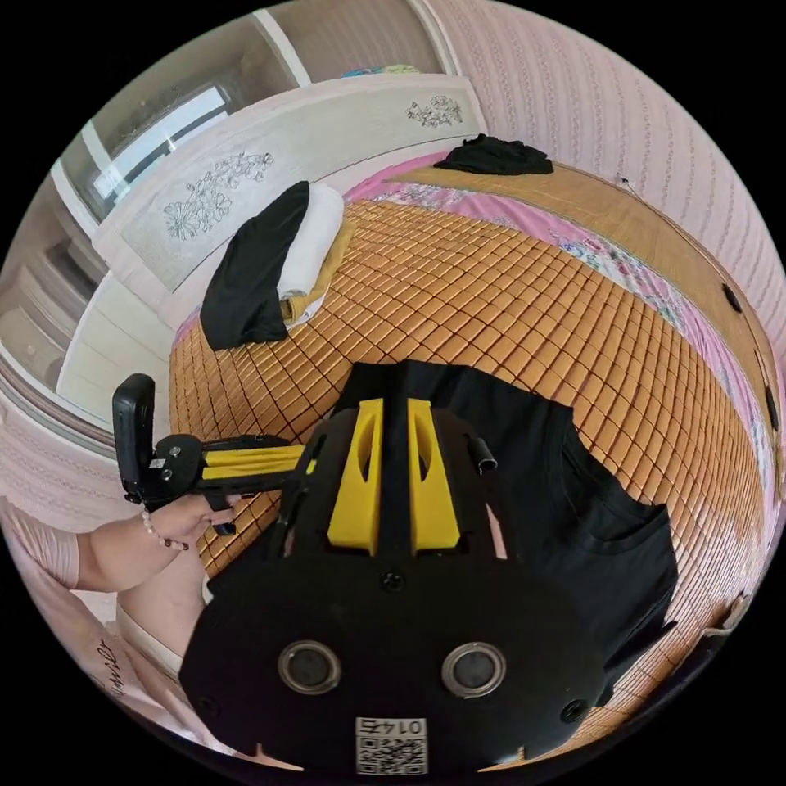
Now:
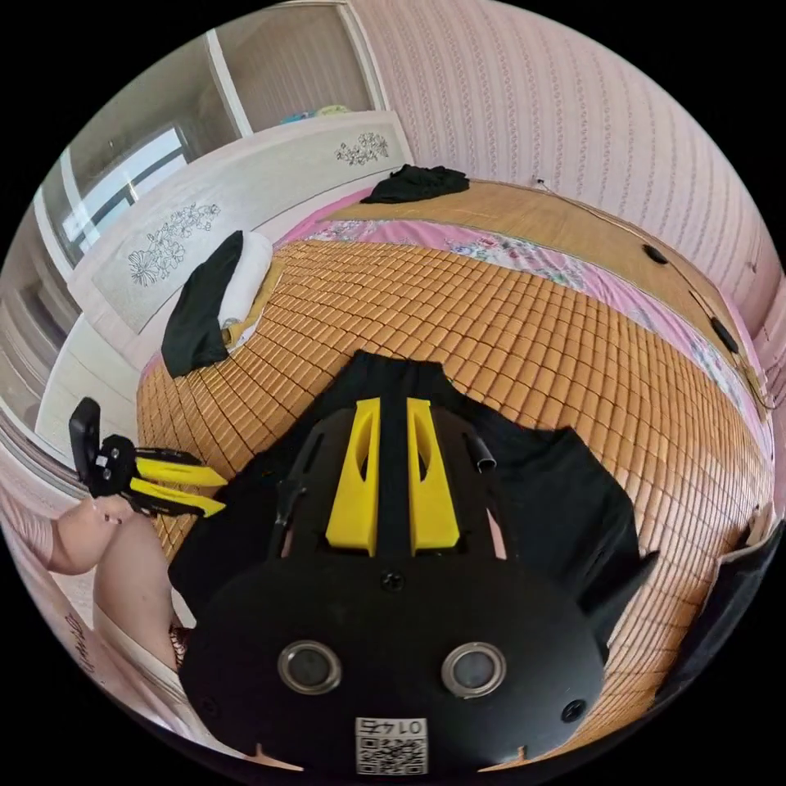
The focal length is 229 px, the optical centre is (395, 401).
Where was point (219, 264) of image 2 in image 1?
[278, 219]
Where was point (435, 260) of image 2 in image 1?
[546, 256]
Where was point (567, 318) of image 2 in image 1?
[674, 368]
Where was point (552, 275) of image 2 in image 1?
[659, 306]
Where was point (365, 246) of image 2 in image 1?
[455, 219]
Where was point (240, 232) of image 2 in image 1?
[305, 183]
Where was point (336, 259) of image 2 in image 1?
[420, 229]
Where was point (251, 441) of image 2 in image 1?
hidden
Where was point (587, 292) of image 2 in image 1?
[685, 334]
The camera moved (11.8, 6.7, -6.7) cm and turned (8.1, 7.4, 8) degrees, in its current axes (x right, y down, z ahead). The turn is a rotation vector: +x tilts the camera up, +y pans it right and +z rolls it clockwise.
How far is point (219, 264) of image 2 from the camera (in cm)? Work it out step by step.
Match in image 1: (278, 219)
Lens distortion: too large to triangulate
Depth ≈ 42.3 cm
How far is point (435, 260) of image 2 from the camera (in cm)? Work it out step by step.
Match in image 1: (546, 256)
Lens distortion: too large to triangulate
Depth ≈ 49.5 cm
